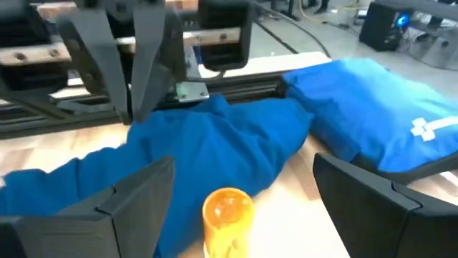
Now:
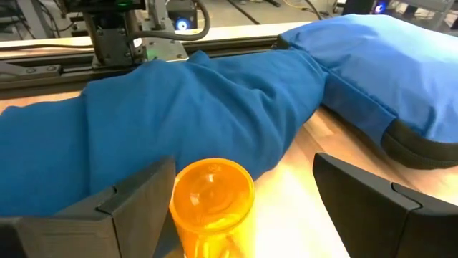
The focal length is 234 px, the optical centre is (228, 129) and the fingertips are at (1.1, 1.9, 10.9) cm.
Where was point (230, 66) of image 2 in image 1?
[238, 114]
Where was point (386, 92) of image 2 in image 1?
[354, 132]
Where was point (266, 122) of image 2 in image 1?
[261, 159]
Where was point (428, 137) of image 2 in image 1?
[379, 168]
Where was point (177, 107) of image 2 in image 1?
[201, 149]
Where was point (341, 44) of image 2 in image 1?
[329, 88]
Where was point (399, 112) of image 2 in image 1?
[362, 148]
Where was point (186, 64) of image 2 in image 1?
[208, 114]
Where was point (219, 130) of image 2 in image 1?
[227, 166]
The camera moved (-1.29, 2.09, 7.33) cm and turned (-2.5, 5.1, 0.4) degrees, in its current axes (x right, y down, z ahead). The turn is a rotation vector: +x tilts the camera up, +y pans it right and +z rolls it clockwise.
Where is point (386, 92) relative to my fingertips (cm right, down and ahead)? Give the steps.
Match in image 1: (354, 132)
Lens distortion: small
Corrected for the turn = (354, 132) rotated by (2.5, -5.1, -0.4) degrees = (328, 121)
Shift in x = 328 - 386 = -58 px
Pixels from centre = 328 - 228 = 100 px
Depth = (focal length × move right - pixels from centre × move ahead) / shift = (234 × (-1.29) - 100 × 7.33) / (-58) = (-301.86 - 733) / (-58) = -1034.86 / (-58) = 17.8 cm
Right of the camera ≈ 12.2 cm
Down from the camera ≈ -2.8 cm
From the fingertips = (right, down, depth) - fingertips = (12.2, -2.8, 17.8) - (1.1, 1.9, 10.9) = (11.1, -4.7, 6.9) cm
Is that point where the fingertips would close? no
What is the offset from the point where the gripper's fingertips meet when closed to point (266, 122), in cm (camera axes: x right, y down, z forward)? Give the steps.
Match in image 1: (261, 159)
Lens distortion: small
Corrected for the turn = (261, 159) rotated by (2.5, -5.1, -0.4) degrees = (240, 148)
Shift in x = 240 - 266 = -26 px
Pixels from centre = 240 - 228 = 12 px
Depth = (focal length × move right - pixels from centre × move ahead) / shift = (234 × (-1.29) - 12 × 7.33) / (-26) = (-301.86 - 87.96) / (-26) = -389.82 / (-26) = 15.0 cm
Right of the camera = (x - centre x) × depth / focal length = (266 - 228) × 15.0 / 234 = 2.4 cm
Down from the camera = (y - centre y) × depth / focal length = (122 - 129) × 15.0 / 234 = -0.4 cm
From the fingertips = (right, down, depth) - fingertips = (2.4, -0.4, 15.0) - (1.1, 1.9, 10.9) = (1.3, -2.3, 4.1) cm
Is that point where the fingertips would close? no
